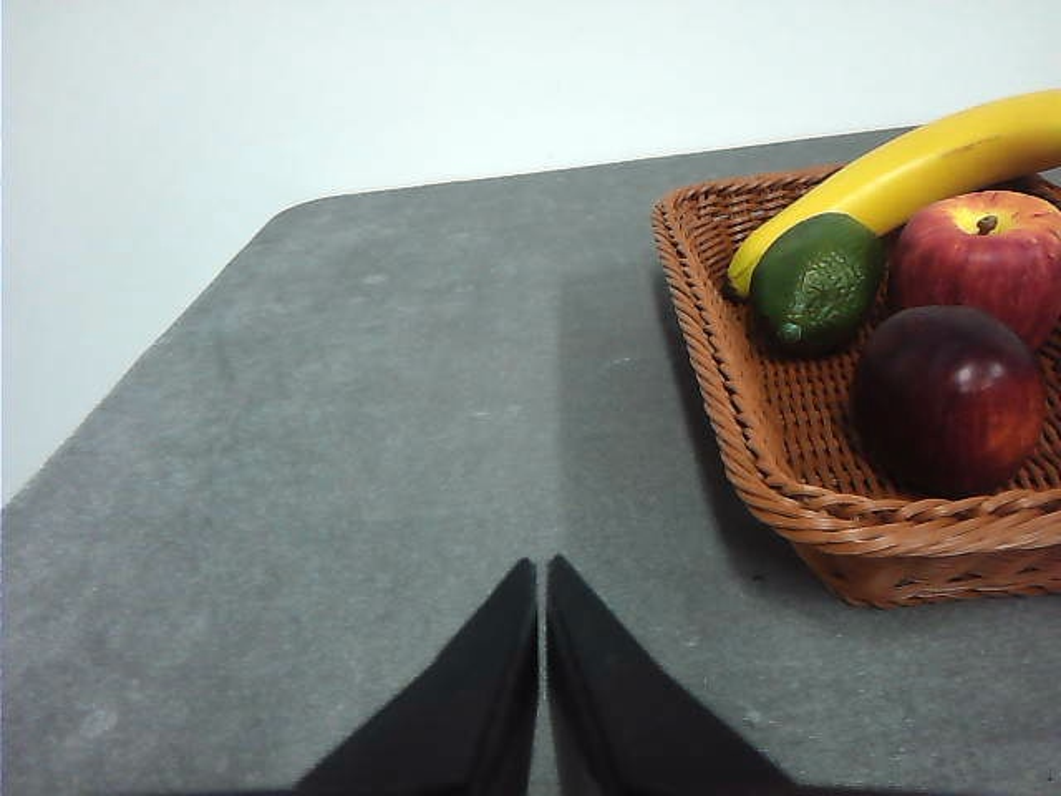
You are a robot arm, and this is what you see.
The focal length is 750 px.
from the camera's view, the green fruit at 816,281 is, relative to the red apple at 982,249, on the left.
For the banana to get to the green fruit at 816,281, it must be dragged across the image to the left.
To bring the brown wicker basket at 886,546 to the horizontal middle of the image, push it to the left.
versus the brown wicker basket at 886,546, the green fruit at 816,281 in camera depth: farther
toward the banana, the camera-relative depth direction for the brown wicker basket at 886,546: farther
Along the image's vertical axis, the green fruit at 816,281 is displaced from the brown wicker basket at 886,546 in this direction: up.
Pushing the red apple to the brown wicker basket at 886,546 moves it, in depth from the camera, closer
